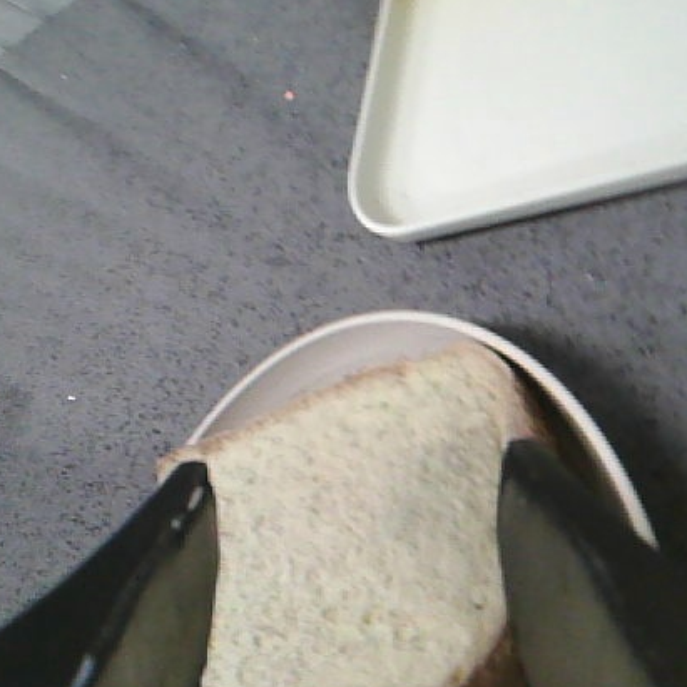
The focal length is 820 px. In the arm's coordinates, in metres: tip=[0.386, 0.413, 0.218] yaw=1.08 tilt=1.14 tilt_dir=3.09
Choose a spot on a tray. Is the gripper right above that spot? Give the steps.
Tray: at (614, 49)
Where the gripper would land: (680, 627)
Offset right in the image ≈ 0.020 m (measured in the arm's xy plane; from this camera angle, the point appears left of the landing spot)
Offset up in the image ≈ 0.166 m
Image right, in the arm's axes = (cos(yaw), sin(yaw)) = (cos(1.08), sin(1.08)) = (0.471, 0.882)
Image up, in the arm's axes = (-sin(yaw), cos(yaw)) = (-0.882, 0.471)
Move = offset right · image right + offset up · image up = 0.020 · (0.471, 0.882) + 0.166 · (-0.882, 0.471) = (-0.137, 0.096) m
Goal = tip + move = (0.386, 0.413) + (-0.137, 0.096) = (0.249, 0.509) m
Length of the move = √((-0.137)² + 0.096²) = 0.167 m
Lined up (within 0.02 m)? 0.167 ≥ 0.02, so no
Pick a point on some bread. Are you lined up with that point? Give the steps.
Bread: at (361, 600)
Where the gripper would land: (680, 627)
Offset right in the image ≈ -0.052 m
Offset up in the image ≈ 0.008 m
Image right, in the arm's axes = (cos(yaw), sin(yaw)) = (cos(1.08), sin(1.08)) = (0.471, 0.882)
Image up, in the arm's axes = (-sin(yaw), cos(yaw)) = (-0.882, 0.471)
Move = offset right · image right + offset up · image up = -0.052 · (0.471, 0.882) + 0.008 · (-0.882, 0.471) = (-0.032, -0.042) m
Goal = tip + move = (0.386, 0.413) + (-0.032, -0.042) = (0.354, 0.371) m
Length of the move = √((-0.032)² + (-0.042)²) = 0.053 m
Lined up (within 0.02 m)? 0.053 ≥ 0.02, so no
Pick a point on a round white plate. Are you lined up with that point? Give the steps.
Round white plate: at (350, 345)
Where the gripper would land: (680, 627)
Offset right in the image ≈ -0.073 m
Offset up in the image ≈ 0.090 m
Image right, in the arm's axes = (cos(yaw), sin(yaw)) = (cos(1.08), sin(1.08)) = (0.471, 0.882)
Image up, in the arm's axes = (-sin(yaw), cos(yaw)) = (-0.882, 0.471)
Move = offset right · image right + offset up · image up = -0.073 · (0.471, 0.882) + 0.090 · (-0.882, 0.471) = (-0.114, -0.022) m
Goal = tip + move = (0.386, 0.413) + (-0.114, -0.022) = (0.272, 0.391) m
Length of the move = √((-0.114)² + (-0.022)²) = 0.116 m
Lined up (within 0.02 m)? 0.116 ≥ 0.02, so no
